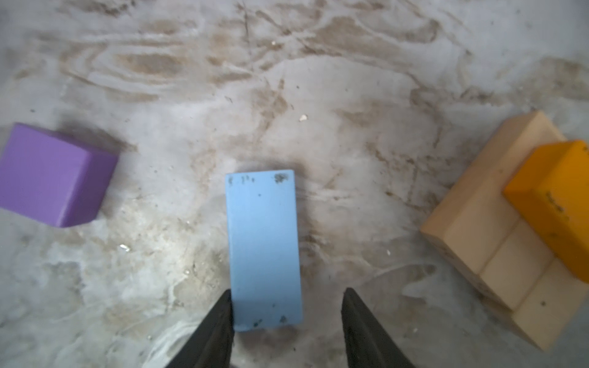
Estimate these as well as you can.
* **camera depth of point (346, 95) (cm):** 10.3
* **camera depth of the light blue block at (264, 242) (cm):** 8.5
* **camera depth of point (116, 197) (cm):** 9.4
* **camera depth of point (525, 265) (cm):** 9.5
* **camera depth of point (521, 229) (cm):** 9.5
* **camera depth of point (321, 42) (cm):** 10.2
